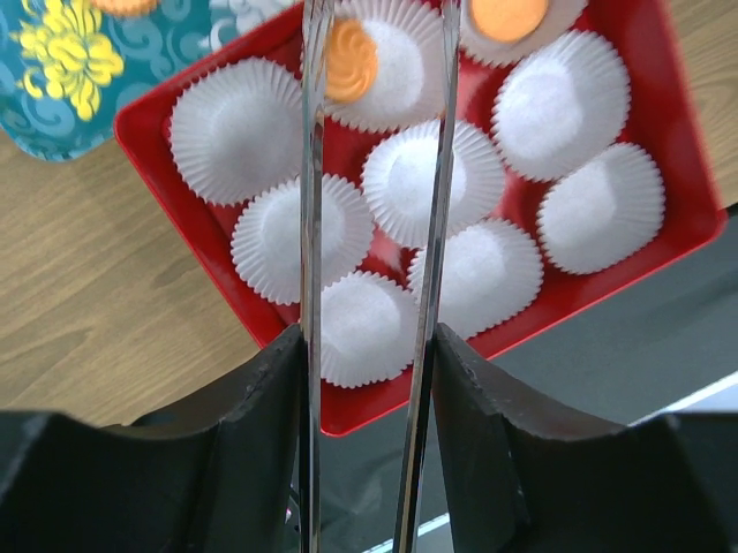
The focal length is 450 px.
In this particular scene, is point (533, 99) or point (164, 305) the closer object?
point (533, 99)

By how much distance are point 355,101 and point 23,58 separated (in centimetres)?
17.8

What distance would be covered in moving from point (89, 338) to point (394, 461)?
22.6 cm

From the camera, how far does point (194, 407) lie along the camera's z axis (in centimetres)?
8.2

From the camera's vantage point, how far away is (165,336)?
11.54 inches

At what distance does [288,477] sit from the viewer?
11.7cm

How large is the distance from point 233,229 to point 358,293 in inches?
3.30

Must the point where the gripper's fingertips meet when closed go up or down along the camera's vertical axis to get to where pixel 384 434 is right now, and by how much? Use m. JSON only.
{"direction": "down", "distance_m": 0.094}

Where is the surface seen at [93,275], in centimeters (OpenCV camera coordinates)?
(-17.3, -0.3, 27.8)

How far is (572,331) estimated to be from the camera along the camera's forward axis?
1.032 ft

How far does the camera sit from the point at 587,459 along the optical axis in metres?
0.045

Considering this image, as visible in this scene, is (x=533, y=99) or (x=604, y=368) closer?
(x=533, y=99)

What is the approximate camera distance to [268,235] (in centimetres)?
25.8

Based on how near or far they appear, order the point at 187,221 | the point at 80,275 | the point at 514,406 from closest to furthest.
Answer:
the point at 514,406 < the point at 187,221 < the point at 80,275

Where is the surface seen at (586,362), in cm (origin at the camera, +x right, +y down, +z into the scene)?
(15.3, 5.9, 32.2)

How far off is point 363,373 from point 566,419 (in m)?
0.218

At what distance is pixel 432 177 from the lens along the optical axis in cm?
26.2

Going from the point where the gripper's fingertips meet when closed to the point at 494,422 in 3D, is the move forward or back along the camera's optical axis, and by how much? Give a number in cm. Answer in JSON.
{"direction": "back", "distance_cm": 7.7}

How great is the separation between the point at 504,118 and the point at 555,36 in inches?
1.88

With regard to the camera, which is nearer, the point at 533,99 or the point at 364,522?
the point at 533,99

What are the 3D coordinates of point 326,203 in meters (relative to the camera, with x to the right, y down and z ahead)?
(-0.026, -0.044, 0.258)

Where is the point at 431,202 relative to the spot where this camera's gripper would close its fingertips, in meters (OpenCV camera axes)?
(0.036, -0.063, 0.114)

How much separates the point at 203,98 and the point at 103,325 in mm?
161

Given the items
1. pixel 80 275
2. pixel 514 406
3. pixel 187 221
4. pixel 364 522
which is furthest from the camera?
pixel 364 522

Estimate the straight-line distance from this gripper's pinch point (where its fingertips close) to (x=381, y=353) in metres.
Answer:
0.142

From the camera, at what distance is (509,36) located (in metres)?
0.248

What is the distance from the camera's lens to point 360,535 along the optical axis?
34.9 centimetres
